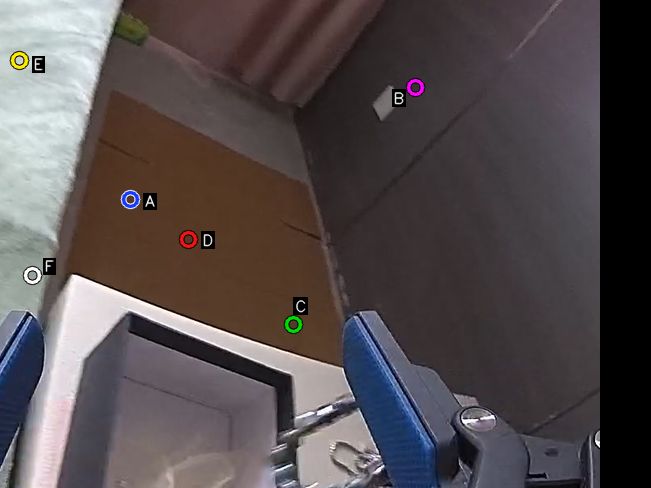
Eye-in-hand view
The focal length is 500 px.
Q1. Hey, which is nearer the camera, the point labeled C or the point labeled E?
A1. the point labeled E

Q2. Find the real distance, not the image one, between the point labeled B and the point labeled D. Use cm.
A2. 76.4 centimeters

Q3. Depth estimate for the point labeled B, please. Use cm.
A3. 133.8 centimeters

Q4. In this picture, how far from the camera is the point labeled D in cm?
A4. 106.5 centimeters

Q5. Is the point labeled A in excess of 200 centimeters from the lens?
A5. no

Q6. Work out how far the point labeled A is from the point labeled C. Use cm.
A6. 45.3 centimeters

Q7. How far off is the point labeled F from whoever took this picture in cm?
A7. 26.8 centimeters

